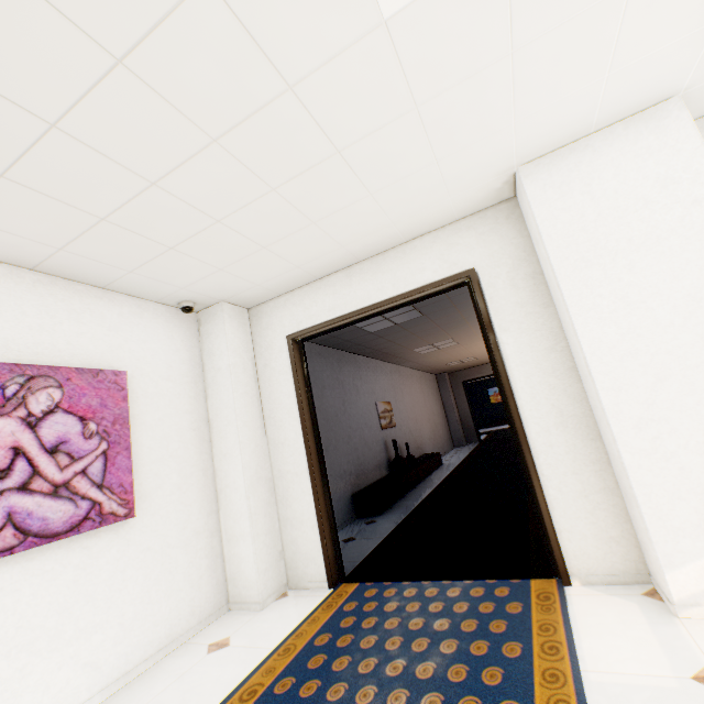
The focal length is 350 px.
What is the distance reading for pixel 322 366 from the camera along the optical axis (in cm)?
626

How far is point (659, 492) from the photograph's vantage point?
208 centimetres

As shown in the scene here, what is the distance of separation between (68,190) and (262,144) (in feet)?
3.76

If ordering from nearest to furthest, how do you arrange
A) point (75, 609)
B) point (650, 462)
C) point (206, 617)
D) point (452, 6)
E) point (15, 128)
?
point (452, 6)
point (15, 128)
point (650, 462)
point (75, 609)
point (206, 617)

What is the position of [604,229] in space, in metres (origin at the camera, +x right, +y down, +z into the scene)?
(1.69, -0.82, 2.35)

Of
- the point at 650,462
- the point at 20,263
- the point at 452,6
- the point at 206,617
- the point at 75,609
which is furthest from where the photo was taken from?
the point at 206,617

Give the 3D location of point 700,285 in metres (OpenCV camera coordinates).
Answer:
(2.08, -0.40, 2.10)

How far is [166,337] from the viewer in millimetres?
3543

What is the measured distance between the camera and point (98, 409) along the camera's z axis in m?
2.73

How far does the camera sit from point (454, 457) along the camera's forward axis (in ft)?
36.4

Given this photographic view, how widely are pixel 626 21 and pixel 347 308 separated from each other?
2.61 metres

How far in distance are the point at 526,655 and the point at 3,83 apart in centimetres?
366

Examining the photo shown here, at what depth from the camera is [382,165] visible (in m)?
2.33

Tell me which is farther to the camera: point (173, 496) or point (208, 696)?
point (173, 496)

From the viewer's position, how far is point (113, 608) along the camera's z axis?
252 cm

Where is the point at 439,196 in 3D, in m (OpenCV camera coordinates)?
(0.69, -1.23, 2.79)

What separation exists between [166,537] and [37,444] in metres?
1.26

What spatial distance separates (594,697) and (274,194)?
3182 mm

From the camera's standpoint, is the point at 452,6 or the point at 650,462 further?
the point at 650,462

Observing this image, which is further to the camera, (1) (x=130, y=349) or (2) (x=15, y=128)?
(1) (x=130, y=349)

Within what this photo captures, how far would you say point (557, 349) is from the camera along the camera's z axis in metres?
2.74

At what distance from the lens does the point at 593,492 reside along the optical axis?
2537mm

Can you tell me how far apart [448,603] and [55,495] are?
9.35 feet
